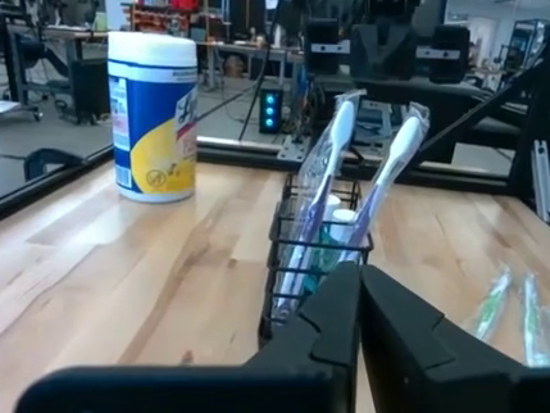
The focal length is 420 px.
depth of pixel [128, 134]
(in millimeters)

608 millimeters

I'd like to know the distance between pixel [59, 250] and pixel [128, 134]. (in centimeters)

18.3 centimeters

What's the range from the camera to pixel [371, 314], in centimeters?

8.5 centimeters

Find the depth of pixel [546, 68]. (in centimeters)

65.8 centimeters

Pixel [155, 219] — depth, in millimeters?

619 millimeters

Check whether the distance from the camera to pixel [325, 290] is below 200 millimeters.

yes

